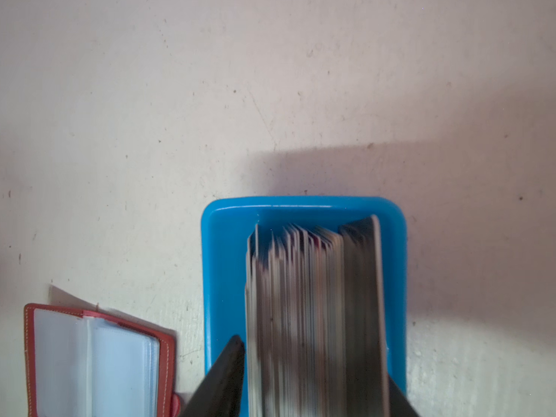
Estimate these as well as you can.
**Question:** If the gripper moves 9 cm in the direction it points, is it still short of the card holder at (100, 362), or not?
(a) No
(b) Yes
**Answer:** a

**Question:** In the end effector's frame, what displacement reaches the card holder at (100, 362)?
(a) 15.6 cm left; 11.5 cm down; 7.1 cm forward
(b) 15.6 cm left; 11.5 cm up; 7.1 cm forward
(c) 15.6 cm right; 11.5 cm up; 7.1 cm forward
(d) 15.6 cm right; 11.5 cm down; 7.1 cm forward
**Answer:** a

